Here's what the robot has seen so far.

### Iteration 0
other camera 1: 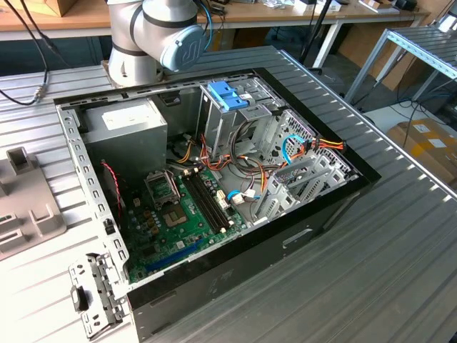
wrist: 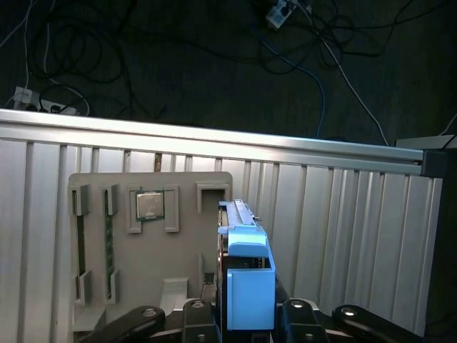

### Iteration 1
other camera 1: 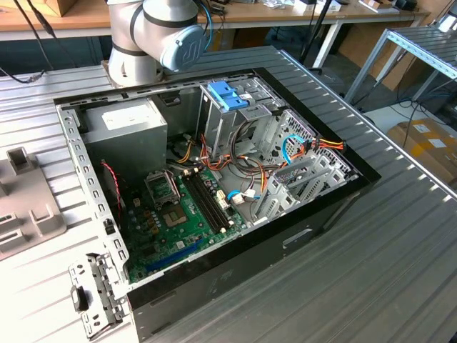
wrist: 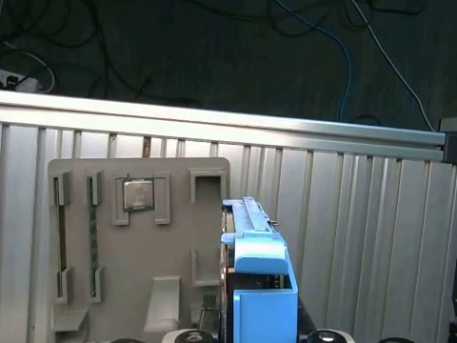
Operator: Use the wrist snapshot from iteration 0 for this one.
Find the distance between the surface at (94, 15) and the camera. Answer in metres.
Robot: 1.099 metres
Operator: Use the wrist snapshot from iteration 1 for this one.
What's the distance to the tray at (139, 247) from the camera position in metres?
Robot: 0.441 metres
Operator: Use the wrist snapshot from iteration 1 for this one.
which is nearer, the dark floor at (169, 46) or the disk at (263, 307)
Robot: the disk
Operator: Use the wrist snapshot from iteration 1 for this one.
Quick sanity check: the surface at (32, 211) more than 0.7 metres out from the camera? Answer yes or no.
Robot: no
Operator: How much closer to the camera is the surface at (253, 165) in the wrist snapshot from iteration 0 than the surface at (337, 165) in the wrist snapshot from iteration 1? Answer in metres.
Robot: 0.085 metres
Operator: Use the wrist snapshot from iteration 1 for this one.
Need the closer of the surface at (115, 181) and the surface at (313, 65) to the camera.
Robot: the surface at (115, 181)
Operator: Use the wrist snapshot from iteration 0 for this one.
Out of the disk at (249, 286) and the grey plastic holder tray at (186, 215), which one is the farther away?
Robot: the grey plastic holder tray
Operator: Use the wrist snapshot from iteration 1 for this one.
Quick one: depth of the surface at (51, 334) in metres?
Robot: 0.403 metres
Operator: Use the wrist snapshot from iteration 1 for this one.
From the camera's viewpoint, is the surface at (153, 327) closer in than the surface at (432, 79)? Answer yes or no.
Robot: yes
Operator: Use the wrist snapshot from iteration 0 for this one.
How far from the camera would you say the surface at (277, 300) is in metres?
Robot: 0.117 metres
